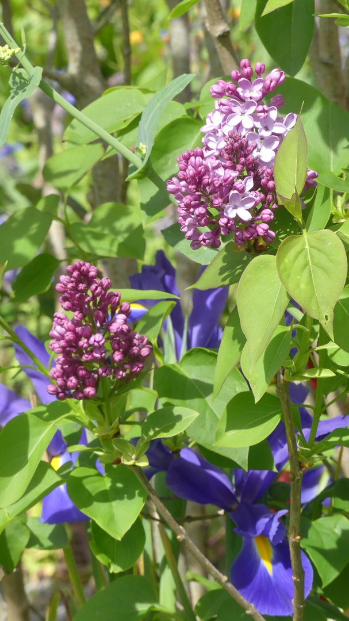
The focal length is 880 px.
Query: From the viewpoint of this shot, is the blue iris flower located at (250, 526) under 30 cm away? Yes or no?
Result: no
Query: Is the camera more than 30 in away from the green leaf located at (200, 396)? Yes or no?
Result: no
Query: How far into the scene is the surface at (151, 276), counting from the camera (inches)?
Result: 21.3 in
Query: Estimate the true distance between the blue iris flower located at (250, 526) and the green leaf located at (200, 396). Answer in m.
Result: 0.083 m
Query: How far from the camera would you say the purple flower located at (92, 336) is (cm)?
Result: 40.9 cm
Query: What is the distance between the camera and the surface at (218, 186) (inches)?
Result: 14.8 in
